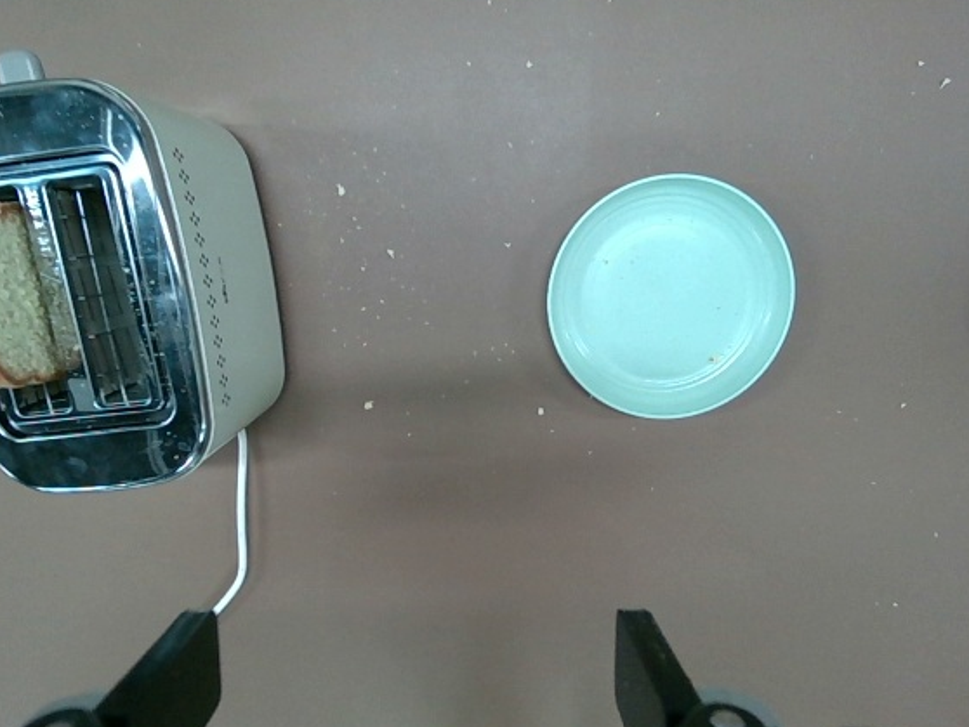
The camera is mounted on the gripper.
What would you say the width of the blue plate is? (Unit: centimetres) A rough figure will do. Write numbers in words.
twenty centimetres
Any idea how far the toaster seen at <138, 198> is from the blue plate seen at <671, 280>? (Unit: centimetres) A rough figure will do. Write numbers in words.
forty centimetres
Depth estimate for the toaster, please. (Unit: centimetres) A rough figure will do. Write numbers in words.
thirty-nine centimetres
